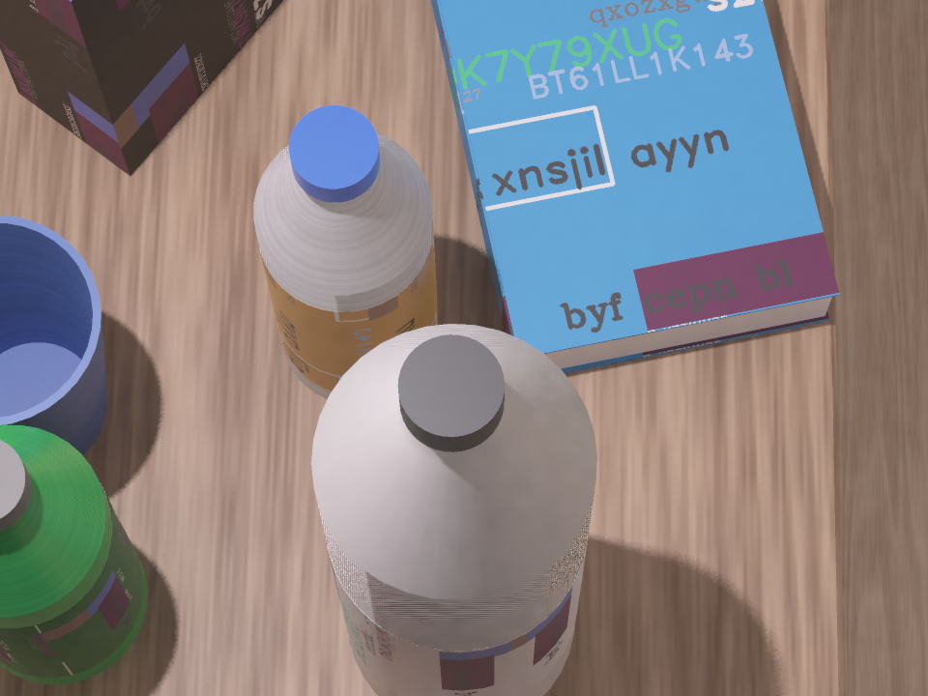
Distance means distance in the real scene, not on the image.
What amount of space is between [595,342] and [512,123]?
0.097 metres

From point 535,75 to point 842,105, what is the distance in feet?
3.234

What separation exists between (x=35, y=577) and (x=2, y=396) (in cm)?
17.2

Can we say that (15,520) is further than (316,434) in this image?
Yes

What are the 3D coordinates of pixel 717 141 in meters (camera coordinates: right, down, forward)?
(0.101, -0.082, 1.094)

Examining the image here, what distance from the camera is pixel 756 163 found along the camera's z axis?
3.580 ft

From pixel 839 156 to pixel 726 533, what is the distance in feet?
3.283

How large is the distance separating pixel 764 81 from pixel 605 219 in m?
0.087

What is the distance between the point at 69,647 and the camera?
1008 mm

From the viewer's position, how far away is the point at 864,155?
204.1cm

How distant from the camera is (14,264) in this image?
1.036 metres

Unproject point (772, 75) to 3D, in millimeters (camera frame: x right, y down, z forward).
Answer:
(123, -109, 1103)

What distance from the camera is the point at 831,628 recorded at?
42.04 inches

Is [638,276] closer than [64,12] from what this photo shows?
No

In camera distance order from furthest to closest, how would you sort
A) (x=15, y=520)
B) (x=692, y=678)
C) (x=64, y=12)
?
(x=692, y=678), (x=64, y=12), (x=15, y=520)

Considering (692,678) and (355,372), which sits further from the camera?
(692,678)

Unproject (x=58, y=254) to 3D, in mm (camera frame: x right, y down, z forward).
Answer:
(-149, -34, 1012)

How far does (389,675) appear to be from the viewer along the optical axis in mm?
991

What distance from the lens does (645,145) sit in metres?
1.094

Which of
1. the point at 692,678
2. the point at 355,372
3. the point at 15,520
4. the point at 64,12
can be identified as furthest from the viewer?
the point at 692,678

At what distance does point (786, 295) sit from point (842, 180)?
0.979 m

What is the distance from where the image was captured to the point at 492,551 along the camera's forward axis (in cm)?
82.2

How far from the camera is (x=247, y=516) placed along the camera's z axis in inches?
42.64
